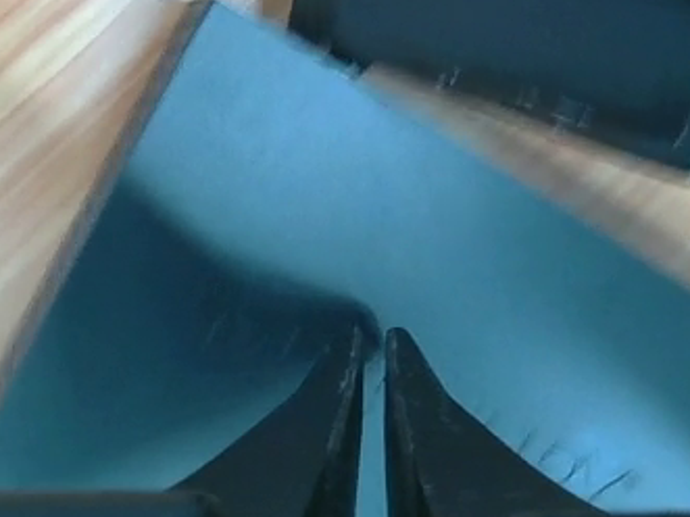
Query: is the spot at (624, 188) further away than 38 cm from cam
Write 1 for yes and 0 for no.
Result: 0
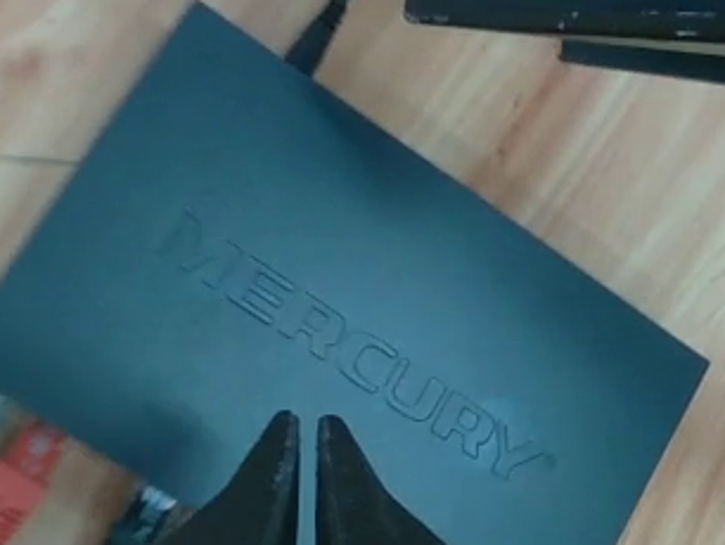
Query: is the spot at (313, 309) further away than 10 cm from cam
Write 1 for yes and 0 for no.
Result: 1
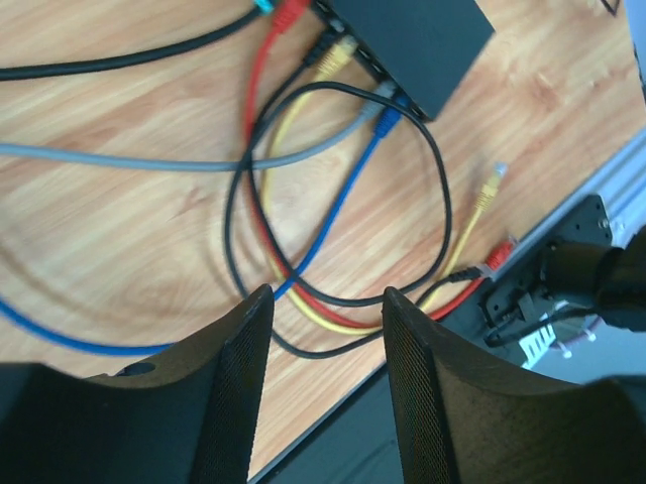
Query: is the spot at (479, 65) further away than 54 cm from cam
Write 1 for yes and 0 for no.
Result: 0
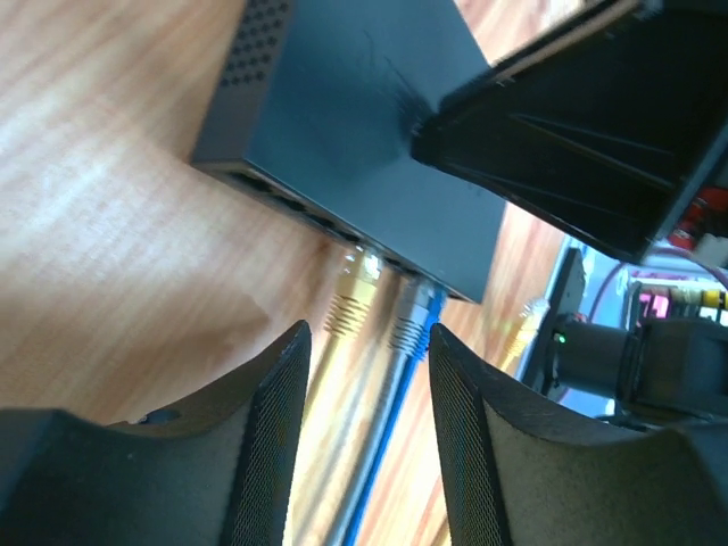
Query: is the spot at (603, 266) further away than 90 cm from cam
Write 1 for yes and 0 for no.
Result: 0
